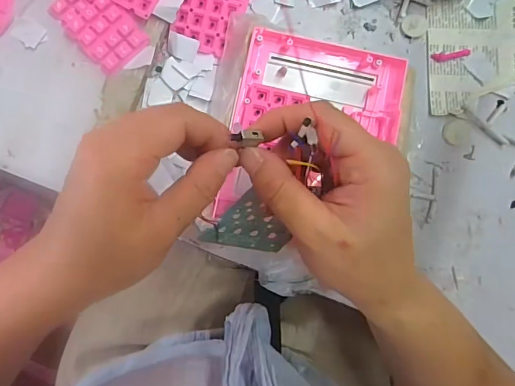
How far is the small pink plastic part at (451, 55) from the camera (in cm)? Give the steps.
Edge pixels: (430, 58), (471, 52)
Physical span ~ 3.8 cm
Apparent span = sqrt((471 - 430)**2 + (58 - 52)**2) = 41 px
Focal length ~ 400 px
Depth = focal length * physical span / apparent span = 400 * 3.8 / 41 = 37.1 cm
